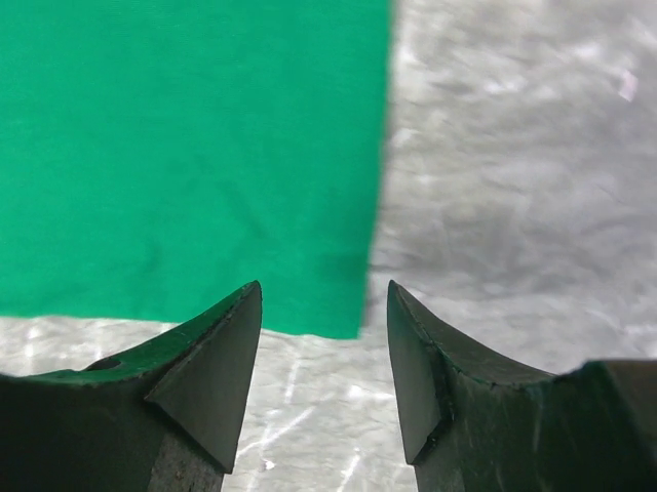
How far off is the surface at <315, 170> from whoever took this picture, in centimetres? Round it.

About 18 cm.

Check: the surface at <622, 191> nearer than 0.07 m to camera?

no

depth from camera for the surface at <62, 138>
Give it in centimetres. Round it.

Roughly 20 cm.

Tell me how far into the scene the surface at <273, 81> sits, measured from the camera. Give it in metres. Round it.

It's about 0.17 m away.

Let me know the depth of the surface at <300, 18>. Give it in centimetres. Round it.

Estimated at 16 cm.

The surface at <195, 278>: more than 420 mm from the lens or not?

no

